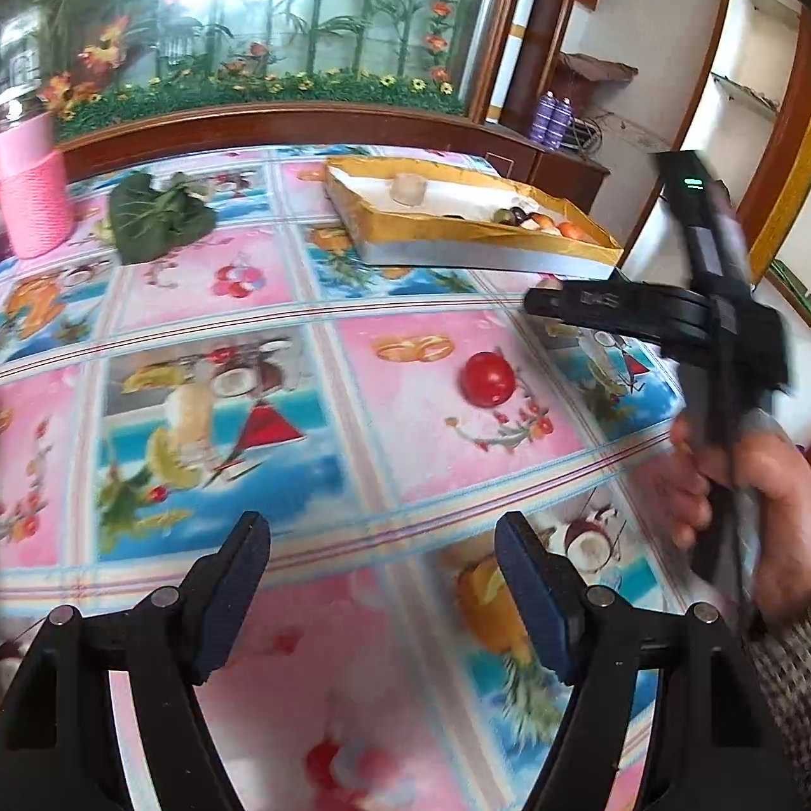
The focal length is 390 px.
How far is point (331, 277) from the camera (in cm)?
27.4
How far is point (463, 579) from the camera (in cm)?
15.7
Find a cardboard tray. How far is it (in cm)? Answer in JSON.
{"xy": [386, 238], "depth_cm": 26.7}
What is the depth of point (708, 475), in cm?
13.6
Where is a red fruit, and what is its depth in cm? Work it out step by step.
Pixel: (485, 379)
Opposite edges: (474, 354), (499, 404)
Apparent size = √((499 - 474)² + (404 - 354)²) = 56 px
Physical size ≈ 3.1 cm
Depth = focal length · physical size / apparent size = 390 · 3.1 / 56 = 21.6 cm
